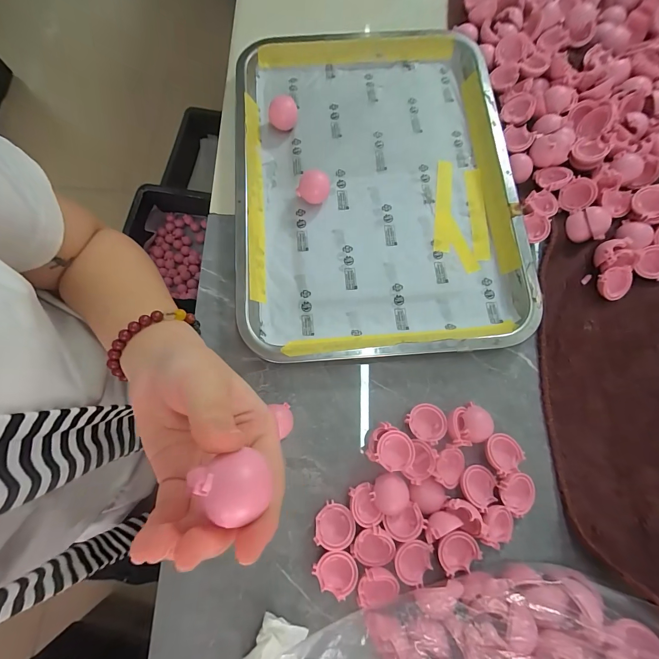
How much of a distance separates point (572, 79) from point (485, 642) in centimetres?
50.0

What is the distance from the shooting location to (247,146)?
1.027ft

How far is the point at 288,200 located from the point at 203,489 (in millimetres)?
271

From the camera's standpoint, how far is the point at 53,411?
0.197 m

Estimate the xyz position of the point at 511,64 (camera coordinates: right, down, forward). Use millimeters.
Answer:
(195, -283, 344)

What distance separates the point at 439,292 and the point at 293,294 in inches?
5.37

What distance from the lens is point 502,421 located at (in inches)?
10.75

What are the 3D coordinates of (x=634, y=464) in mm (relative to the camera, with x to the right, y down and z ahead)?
(247, 109, 260)

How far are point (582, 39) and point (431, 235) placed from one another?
299mm

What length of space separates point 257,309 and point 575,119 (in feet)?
1.238

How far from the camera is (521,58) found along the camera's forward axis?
347 mm

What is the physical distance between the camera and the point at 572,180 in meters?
0.308

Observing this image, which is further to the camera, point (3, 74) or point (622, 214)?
point (3, 74)

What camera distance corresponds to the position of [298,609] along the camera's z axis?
237 millimetres

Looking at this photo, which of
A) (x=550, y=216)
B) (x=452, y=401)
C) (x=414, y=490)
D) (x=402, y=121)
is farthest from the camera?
(x=402, y=121)

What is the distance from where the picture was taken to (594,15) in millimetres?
355

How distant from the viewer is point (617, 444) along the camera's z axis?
0.865 ft

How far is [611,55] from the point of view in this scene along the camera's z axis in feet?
1.163

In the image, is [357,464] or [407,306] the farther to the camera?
[407,306]

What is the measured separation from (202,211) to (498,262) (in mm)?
916

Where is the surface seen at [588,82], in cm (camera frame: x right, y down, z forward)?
(27.0, -25.9, 33.6)

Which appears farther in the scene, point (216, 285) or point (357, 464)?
point (216, 285)

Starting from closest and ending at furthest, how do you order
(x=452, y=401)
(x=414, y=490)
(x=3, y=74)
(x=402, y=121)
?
(x=414, y=490) → (x=452, y=401) → (x=402, y=121) → (x=3, y=74)
